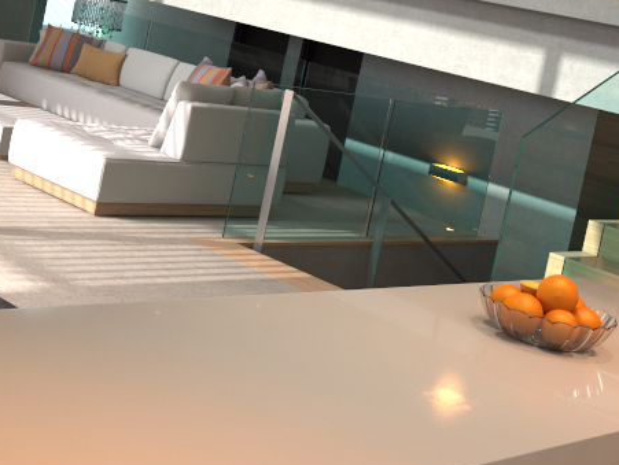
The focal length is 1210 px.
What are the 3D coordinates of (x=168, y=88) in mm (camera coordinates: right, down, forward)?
(-1238, -1254, 10542)

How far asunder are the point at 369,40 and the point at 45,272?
446 cm

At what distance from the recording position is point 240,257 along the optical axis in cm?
711

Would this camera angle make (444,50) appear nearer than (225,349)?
No

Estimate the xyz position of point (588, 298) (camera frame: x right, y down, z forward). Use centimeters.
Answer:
(77, 18, 344)

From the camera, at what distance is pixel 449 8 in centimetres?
910

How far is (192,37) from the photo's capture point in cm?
1181

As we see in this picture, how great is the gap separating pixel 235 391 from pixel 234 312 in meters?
0.48

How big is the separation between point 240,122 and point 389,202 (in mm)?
1155

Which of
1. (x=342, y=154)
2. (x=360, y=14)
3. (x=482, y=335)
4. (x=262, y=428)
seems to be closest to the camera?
(x=262, y=428)

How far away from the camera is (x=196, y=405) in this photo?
197 cm

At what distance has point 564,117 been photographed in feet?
19.5

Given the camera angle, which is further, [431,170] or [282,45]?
[282,45]

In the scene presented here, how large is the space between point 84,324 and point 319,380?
17.2 inches

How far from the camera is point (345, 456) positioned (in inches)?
74.6

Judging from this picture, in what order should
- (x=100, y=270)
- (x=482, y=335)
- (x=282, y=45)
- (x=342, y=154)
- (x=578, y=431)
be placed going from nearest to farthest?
(x=578, y=431) < (x=482, y=335) < (x=100, y=270) < (x=342, y=154) < (x=282, y=45)

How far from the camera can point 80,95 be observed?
33.5 feet

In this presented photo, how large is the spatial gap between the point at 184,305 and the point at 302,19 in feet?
25.8

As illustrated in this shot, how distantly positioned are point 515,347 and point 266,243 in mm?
4968

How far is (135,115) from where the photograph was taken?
9.71m

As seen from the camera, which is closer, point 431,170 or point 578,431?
point 578,431

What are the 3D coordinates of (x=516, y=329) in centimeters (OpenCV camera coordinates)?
(46, 21, 276)

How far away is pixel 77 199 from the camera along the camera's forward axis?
743 cm
